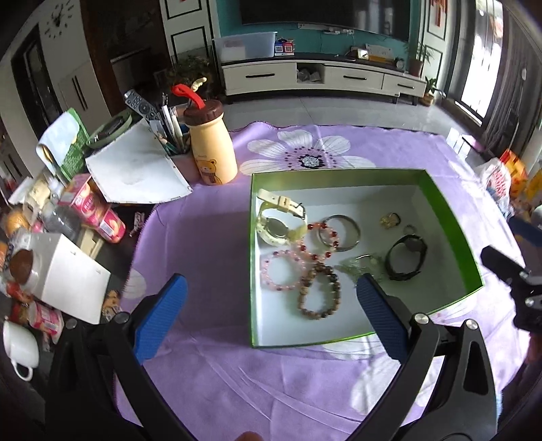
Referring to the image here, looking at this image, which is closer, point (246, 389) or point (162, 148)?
point (246, 389)

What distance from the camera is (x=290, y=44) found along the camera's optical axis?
129.7 cm

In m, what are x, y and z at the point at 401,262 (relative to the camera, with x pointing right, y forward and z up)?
(0.184, 0.246, -0.067)

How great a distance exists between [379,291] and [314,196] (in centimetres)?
22.4

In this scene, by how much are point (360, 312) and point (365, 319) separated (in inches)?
0.44

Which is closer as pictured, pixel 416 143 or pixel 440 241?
pixel 440 241

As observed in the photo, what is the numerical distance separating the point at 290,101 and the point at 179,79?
3.291 ft

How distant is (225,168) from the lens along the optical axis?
343 millimetres

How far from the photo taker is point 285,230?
0.27 m

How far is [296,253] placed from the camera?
0.27 m

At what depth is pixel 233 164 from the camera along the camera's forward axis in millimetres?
355

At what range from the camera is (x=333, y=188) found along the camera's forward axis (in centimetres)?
28.9

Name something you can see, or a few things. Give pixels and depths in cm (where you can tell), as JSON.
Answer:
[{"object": "brown bead bracelet", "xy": [320, 293]}, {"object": "yellow bear bottle", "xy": [212, 149], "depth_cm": 30.6}, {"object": "cream watch", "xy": [278, 224], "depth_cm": 27.6}, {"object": "red bead bracelet", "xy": [322, 237]}, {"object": "green box", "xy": [451, 221]}, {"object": "pink bead bracelet", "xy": [281, 271]}]

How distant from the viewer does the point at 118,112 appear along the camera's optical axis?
175.6cm

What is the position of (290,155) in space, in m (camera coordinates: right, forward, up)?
(0.040, 0.404, 0.120)

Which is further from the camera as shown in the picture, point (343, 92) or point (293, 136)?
point (343, 92)

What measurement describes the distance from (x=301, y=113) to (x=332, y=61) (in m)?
0.58

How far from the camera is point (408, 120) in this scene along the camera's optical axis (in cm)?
143.4
